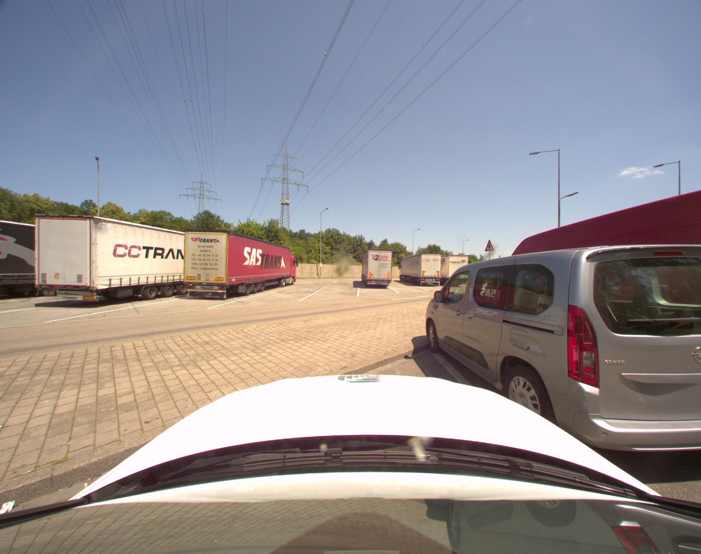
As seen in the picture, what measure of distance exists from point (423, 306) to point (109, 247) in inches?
575

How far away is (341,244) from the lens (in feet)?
191

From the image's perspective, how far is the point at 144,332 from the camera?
23.1 ft

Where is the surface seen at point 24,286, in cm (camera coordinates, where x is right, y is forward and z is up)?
(-1817, 1440, -58)

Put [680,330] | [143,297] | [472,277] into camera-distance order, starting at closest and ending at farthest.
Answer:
[680,330] < [472,277] < [143,297]

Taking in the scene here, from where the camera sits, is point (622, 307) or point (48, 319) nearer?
point (622, 307)

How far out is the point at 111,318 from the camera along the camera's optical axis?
32.1 ft

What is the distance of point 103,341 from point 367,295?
15.4 meters

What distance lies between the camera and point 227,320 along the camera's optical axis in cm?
865

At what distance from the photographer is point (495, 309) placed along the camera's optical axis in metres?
2.99

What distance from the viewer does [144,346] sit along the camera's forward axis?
514 centimetres

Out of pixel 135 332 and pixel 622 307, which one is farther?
pixel 135 332

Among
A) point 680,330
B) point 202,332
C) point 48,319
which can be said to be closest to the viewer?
point 680,330

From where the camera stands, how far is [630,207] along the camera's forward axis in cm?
397

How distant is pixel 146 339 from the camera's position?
6.12m

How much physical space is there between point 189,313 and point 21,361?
22.7 feet

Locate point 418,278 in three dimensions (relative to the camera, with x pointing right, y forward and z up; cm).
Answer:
(807, 3338, -37)

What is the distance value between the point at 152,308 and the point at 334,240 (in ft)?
152

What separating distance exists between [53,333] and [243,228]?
3713 centimetres

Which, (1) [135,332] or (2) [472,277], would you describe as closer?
(2) [472,277]

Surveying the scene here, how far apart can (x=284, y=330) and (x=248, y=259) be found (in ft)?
41.7

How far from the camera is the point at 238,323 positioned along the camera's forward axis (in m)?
8.35

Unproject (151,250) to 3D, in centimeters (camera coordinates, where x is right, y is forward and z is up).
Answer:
(-1131, 1456, 139)
